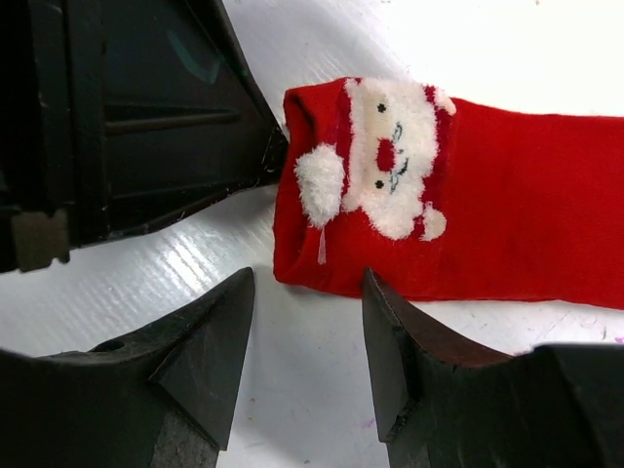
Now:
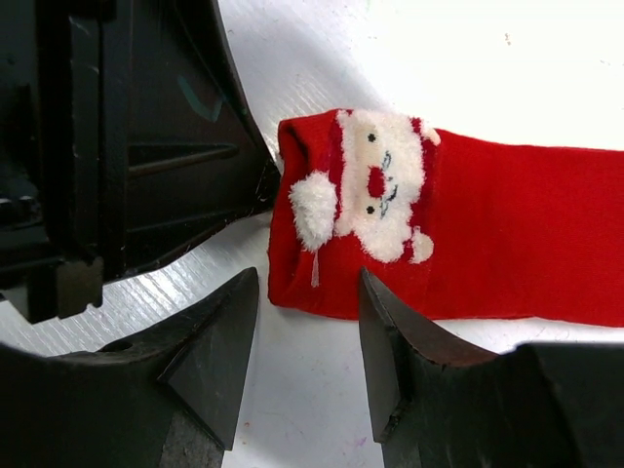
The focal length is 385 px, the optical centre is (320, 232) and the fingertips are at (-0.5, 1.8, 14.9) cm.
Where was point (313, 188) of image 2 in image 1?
[319, 162]
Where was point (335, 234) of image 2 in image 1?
[343, 210]
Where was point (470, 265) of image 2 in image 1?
[486, 243]
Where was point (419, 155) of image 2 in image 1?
[433, 126]
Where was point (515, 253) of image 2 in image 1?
[536, 231]
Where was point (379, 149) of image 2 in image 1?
[390, 120]
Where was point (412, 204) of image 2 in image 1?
[425, 178]
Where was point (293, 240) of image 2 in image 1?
[298, 216]
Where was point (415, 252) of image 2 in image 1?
[427, 228]
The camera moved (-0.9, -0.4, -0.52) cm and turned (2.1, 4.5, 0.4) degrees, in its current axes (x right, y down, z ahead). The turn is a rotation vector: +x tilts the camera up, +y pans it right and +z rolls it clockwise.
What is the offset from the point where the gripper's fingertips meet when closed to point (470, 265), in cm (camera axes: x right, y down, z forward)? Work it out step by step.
In image 1: (486, 243)
Lens distortion: small
Without the rotation = (486, 243) rotated by (-2.1, -4.5, -0.4) degrees = (452, 256)
Disparity in x = 452 − 470 = -18 px
Pixels from centre = 452 − 320 = 132 px
Depth = (focal length × move right − pixels from centre × move ahead) ÷ disparity = (385 × (-0.9) − 132 × (-0.52)) ÷ (-18) = (-346.5 − (-68.64)) ÷ (-18) = -277.86 ÷ (-18) = 15.4 cm
Right of the camera = (x − centre x) × depth ÷ focal length = (470 − 320) × 15.4 ÷ 385 = 6.0 cm
Down from the camera = (y − centre y) × depth ÷ focal length = (265 − 232) × 15.4 ÷ 385 = 1.3 cm
Offset = (right, down, depth) − fingertips = (6.0, 1.3, 15.4) − (-0.5, 1.8, 14.9) = (6.5, -0.5, 0.5) cm
Between the fingers? no
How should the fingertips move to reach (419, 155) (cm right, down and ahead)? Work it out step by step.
In image 1: (433, 126)
Lens distortion: small
Without the rotation = (433, 126) rotated by (-2.1, -4.5, -0.4) degrees = (399, 142)
Disparity in x = 399 − 419 = -20 px
Pixels from centre = 399 − 320 = 79 px
Depth = (focal length × move right − pixels from centre × move ahead) ÷ disparity = (385 × (-0.9) − 79 × (-0.52)) ÷ (-20) = (-346.5 − (-41.08)) ÷ (-20) = -305.42 ÷ (-20) = 15.3 cm
Right of the camera = (x − centre x) × depth ÷ focal length = (419 − 320) × 15.3 ÷ 385 = 3.9 cm
Down from the camera = (y − centre y) × depth ÷ focal length = (155 − 232) × 15.3 ÷ 385 = -3.1 cm
Offset = (right, down, depth) − fingertips = (3.9, -3.1, 15.3) − (-0.5, 1.8, 14.9) = (4.4, -4.9, 0.4) cm
Between the fingers? no
